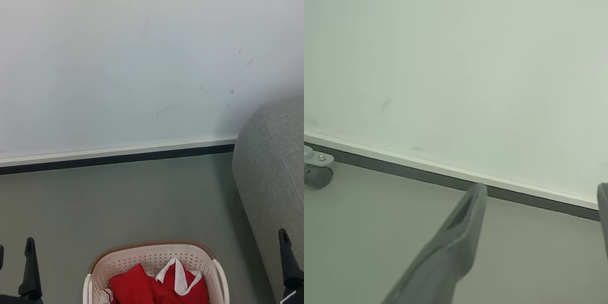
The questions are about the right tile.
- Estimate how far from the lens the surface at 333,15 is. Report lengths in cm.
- about 63.1 cm
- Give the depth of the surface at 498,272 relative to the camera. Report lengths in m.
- about 0.606 m
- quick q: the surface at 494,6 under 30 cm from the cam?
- nope
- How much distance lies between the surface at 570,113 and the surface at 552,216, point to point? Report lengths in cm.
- about 31.0 cm
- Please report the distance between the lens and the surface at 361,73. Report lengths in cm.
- about 68.2 cm
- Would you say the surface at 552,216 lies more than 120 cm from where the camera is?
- nope
